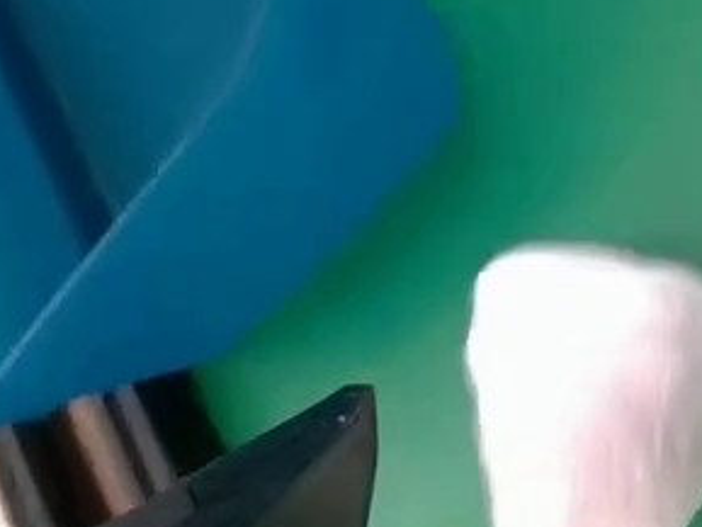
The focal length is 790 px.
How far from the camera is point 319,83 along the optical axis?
13.1 cm

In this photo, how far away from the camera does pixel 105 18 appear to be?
0.252 meters

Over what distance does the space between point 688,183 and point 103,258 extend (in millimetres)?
104

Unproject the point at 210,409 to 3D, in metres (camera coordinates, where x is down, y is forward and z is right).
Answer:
(0.040, 0.221, -0.037)

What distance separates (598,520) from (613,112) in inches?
3.09

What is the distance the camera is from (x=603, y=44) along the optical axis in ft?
0.498

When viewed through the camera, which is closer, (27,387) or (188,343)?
(27,387)

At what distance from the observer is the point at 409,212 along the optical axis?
0.181 meters

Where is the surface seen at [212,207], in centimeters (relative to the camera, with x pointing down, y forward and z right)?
(-0.9, 14.0, -2.3)

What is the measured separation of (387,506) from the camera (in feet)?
0.600

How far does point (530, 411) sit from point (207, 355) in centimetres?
8.5

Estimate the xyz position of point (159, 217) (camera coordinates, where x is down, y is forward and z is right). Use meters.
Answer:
(-0.007, 0.133, -0.030)

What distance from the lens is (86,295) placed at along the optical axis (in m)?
0.143

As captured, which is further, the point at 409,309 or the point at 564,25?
the point at 409,309

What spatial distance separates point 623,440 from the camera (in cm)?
13.5

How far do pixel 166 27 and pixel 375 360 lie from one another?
0.117 m

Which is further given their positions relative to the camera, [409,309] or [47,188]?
[47,188]

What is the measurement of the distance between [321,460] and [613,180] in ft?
0.293

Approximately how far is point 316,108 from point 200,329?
67mm

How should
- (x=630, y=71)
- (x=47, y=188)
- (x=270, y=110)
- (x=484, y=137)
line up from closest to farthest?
1. (x=270, y=110)
2. (x=630, y=71)
3. (x=484, y=137)
4. (x=47, y=188)

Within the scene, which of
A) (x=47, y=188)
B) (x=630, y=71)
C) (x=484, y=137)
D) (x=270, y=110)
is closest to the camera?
(x=270, y=110)

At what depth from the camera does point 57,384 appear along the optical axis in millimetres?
169

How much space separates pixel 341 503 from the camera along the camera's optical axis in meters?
0.097
